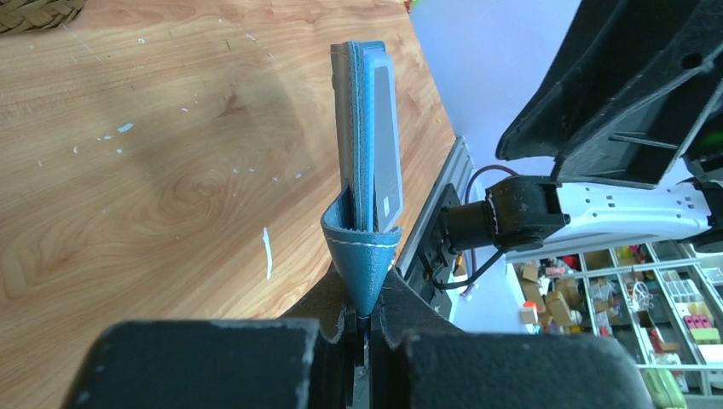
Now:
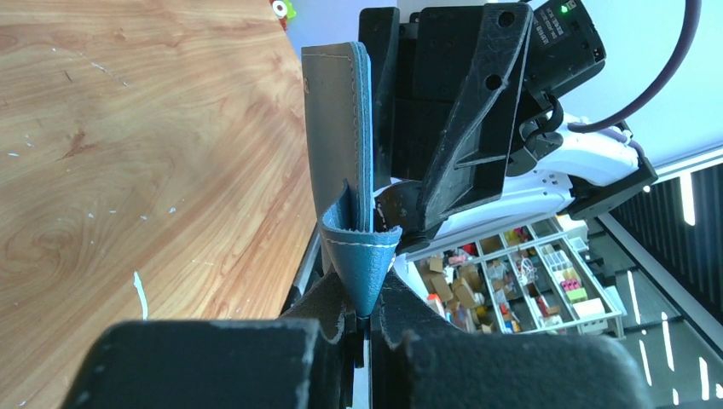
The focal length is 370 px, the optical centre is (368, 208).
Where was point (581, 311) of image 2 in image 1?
[708, 355]
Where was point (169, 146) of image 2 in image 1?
[300, 115]
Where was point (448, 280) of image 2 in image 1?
[542, 292]
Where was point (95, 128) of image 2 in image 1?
[245, 92]
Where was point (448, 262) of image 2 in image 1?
[545, 272]
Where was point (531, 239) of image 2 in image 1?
[650, 261]
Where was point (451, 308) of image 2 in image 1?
[542, 321]
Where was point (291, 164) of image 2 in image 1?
[403, 146]
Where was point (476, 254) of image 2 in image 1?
[578, 268]
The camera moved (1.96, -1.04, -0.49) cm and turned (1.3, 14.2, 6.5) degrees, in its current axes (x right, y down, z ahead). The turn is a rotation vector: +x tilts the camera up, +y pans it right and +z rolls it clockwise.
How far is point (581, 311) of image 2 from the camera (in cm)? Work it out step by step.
In image 1: (708, 355)
Lens distortion: small
Without the rotation = (708, 355) rotated by (-1.3, -14.2, -6.5) degrees = (581, 311)
Shift in x = 581 - 581 = 0 px, too small to triangulate
Estimated depth ≈ 402.1 cm
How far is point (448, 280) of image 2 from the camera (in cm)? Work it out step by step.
In image 1: (542, 292)
Lens distortion: small
Without the rotation = (542, 292) rotated by (-1.3, -14.2, -6.5) degrees = (448, 280)
Shift in x = 448 - 448 = 0 px, too small to triangulate
Estimated depth ≈ 445.5 cm
